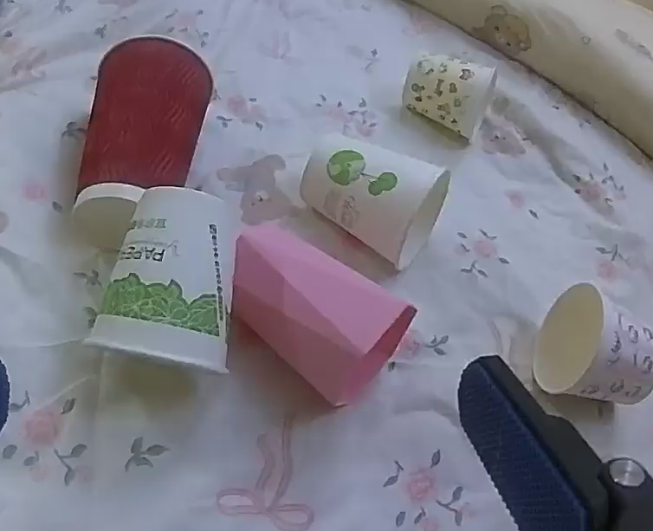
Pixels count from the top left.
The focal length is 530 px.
**What's the camera's distance to the point at 106,191? Use inches.**
It's about 10.5 inches away.

**Please identify which of the point at 55,217 and the point at 384,144 is nearest the camera.**
It looks like the point at 55,217 is nearer.

**does the point at 380,108 sit further than 10 inches away from the lens
Write 1 for yes and 0 for no.**
1

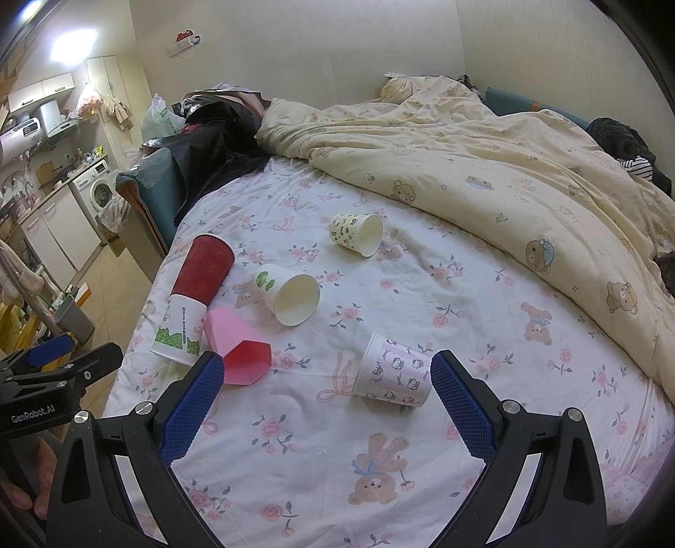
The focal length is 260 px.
**What's the camera's distance to the point at 323,367? Use inches.**
It's about 11.5 inches away.

**Please identify which of the point at 387,222 and the point at 220,444 is nearest the camera.**
It looks like the point at 220,444 is nearer.

**does the point at 535,377 sit further than 3.5 inches away from the lens
Write 1 for yes and 0 for no.**
1

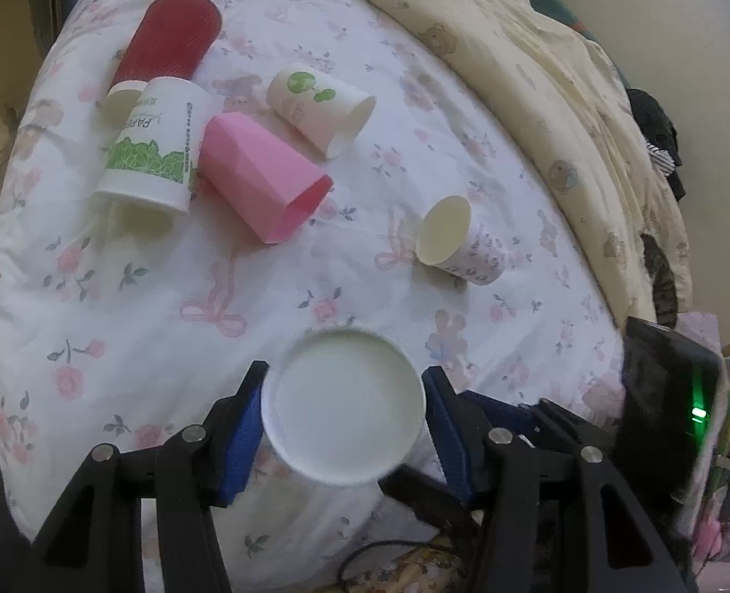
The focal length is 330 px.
**What's the camera's distance to the point at 484,286? Use inches.**
It's about 13.3 inches away.

**Please identify which of the point at 502,374 and the point at 522,99 is nearest the camera.**
It looks like the point at 502,374 is nearer.

**does the point at 614,225 sit further than 30 inches away from the lens
Write 1 for yes and 0 for no.**
0

